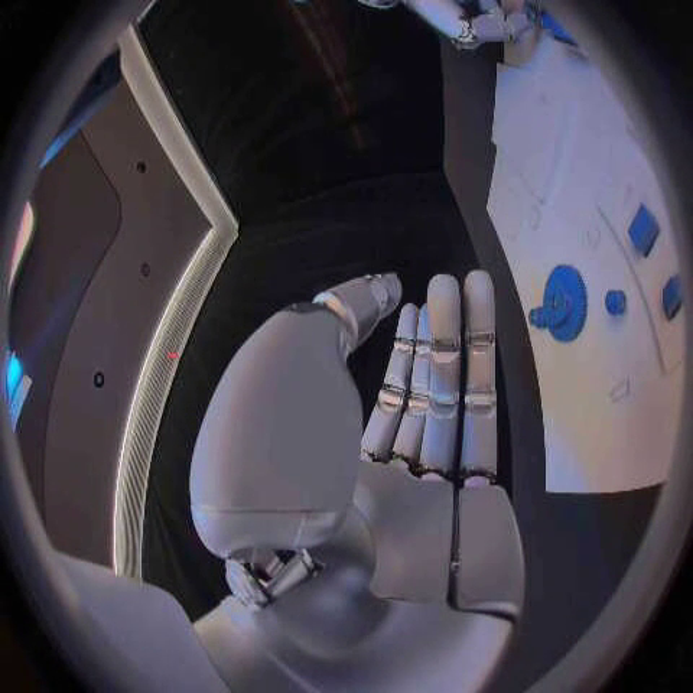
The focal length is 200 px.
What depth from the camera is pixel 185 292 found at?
1.104m

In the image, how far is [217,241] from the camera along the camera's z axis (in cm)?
122.4

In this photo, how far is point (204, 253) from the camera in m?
1.168

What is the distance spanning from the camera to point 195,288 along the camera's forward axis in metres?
1.150

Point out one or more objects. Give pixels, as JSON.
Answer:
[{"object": "white plate", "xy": [578, 189]}, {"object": "gear", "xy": [565, 302]}]
